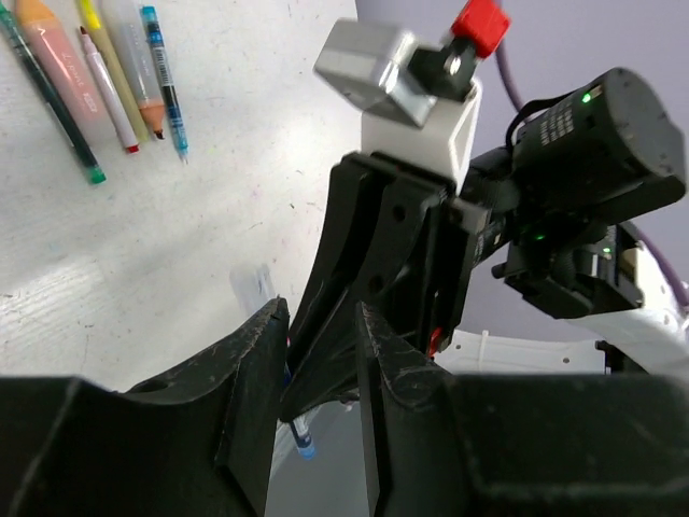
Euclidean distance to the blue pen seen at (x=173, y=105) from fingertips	29 centimeters
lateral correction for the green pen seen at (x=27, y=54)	left
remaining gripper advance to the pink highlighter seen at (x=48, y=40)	19 centimeters
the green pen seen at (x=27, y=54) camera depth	26 centimeters
